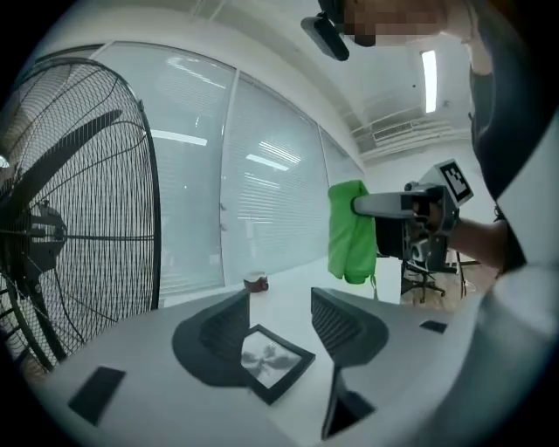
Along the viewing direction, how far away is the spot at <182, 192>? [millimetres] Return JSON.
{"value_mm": 475}
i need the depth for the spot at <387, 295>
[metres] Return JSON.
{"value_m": 0.318}
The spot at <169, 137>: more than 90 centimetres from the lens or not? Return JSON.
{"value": false}
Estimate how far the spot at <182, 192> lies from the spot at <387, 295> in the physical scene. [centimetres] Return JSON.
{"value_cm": 85.5}
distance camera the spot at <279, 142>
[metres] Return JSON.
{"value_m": 0.885}
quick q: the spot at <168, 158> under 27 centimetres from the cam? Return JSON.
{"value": false}
